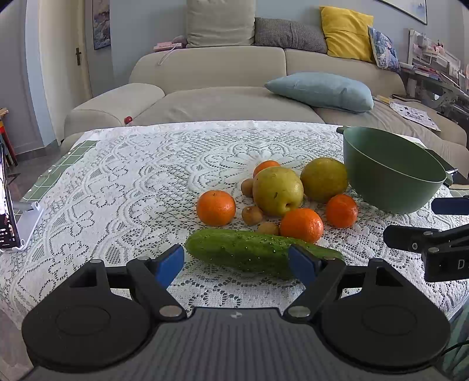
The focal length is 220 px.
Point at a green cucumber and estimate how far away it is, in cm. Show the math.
Location: (245, 250)
Edges: (259, 272), (267, 234)
Span in pixels = sqrt((267 - 259)^2 + (272 - 234)^2) = 39 px
Real span: about 3.7 cm
Depth = focal length * real span / span in pixels = 220 * 3.7 / 39 = 20.9 cm
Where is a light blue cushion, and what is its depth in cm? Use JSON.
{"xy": [326, 90], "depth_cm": 72.9}
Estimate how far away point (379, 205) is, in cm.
27.0
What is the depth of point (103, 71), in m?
2.037
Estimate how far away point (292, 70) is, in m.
1.159
